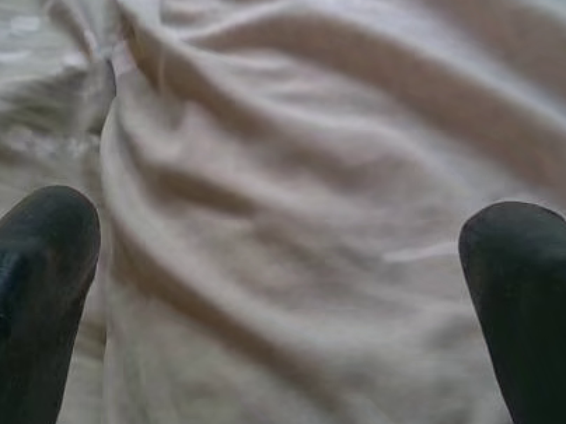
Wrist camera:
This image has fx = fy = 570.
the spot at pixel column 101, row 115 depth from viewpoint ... 310 mm
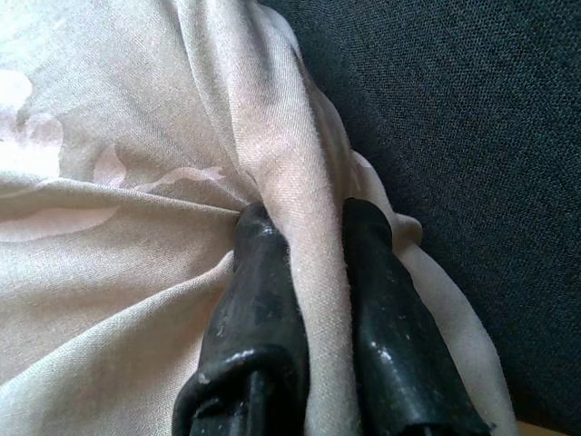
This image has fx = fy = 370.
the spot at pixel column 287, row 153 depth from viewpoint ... 69 mm
